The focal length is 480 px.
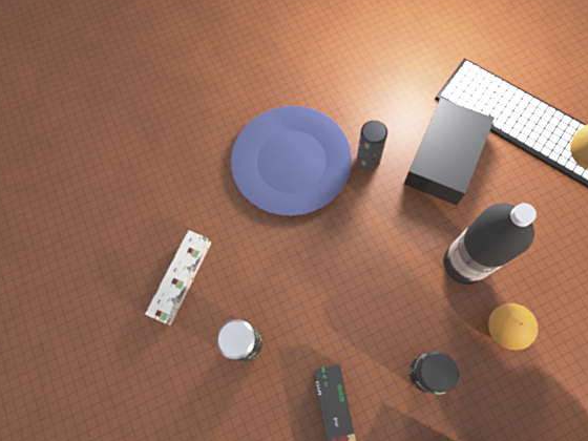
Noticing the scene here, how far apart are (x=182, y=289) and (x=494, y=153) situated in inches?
28.39

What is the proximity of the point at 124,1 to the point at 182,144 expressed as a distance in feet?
1.48

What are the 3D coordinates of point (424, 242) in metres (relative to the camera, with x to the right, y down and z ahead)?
(0.270, 0.044, 0.997)

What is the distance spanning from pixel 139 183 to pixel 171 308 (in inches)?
11.89

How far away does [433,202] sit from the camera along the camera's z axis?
3.356 feet

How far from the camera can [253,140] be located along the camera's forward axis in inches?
42.54

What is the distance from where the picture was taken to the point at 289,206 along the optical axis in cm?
102.4

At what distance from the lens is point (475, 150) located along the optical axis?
3.213 ft

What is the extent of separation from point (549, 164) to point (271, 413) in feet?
2.52

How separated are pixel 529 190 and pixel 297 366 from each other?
60.8cm

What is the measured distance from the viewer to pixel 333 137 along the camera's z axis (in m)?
1.07

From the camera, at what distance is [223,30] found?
1.19m

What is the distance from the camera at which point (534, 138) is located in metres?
1.04

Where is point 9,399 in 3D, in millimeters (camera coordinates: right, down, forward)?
(-543, 342, 947)

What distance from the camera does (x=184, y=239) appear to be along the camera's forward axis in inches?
38.88

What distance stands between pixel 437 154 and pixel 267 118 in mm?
383

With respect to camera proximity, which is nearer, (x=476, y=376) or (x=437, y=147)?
(x=476, y=376)

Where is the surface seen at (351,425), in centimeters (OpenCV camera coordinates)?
(10.1, 36.2, 86.1)

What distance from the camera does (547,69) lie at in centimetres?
110.8
